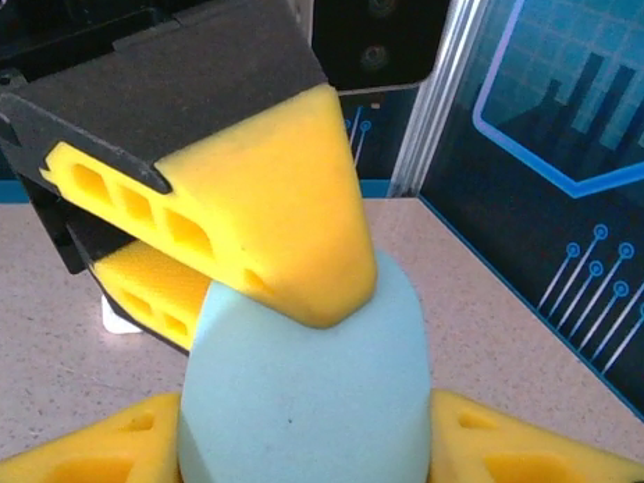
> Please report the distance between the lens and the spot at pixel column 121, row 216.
9.7 cm
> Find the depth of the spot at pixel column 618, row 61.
61.1 cm
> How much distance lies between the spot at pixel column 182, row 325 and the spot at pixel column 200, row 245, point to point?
3.8 cm
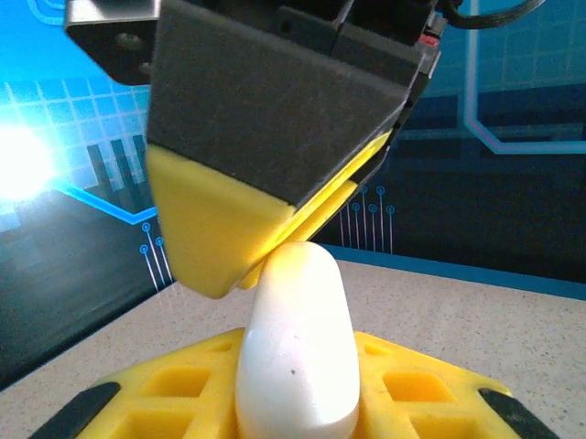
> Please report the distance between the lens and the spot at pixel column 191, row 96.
7.4 cm
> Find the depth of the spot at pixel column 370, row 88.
7.0 cm
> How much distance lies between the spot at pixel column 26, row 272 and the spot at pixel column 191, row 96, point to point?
60.4 cm
